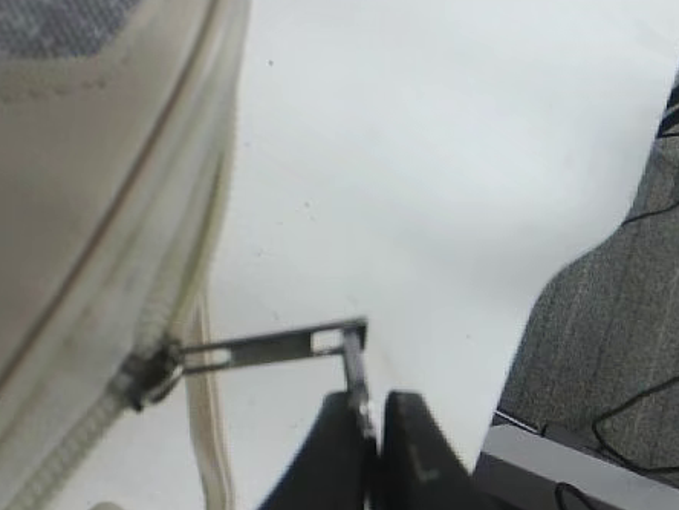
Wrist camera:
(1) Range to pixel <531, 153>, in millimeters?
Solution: Depth: 295 millimeters.
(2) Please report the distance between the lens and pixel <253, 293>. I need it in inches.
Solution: The camera is 9.9 inches from pixel <253, 293>.
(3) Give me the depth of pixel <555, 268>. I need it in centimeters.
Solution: It's about 28.6 centimeters away.
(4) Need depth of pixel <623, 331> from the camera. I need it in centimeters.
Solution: It's about 115.5 centimeters away.
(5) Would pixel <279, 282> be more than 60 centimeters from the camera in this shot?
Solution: no
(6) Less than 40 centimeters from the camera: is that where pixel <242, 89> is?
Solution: yes
